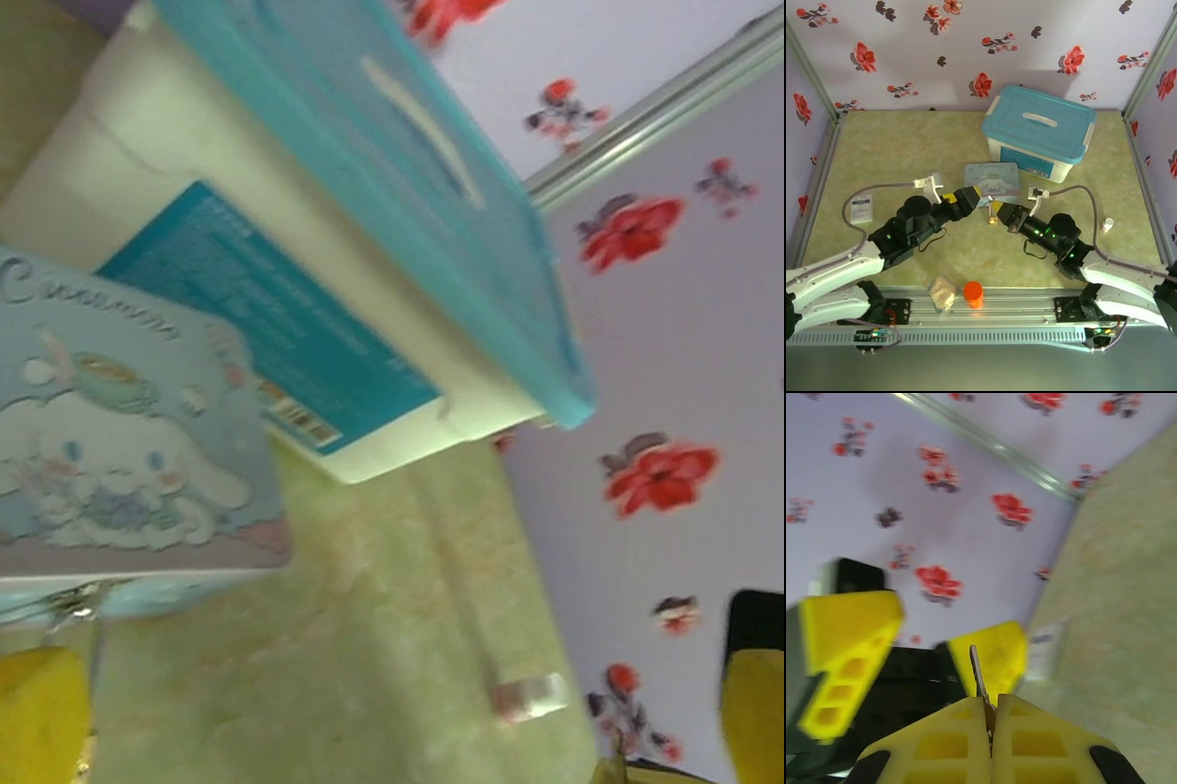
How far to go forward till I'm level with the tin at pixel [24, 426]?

13.4 centimetres

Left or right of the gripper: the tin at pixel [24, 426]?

Left

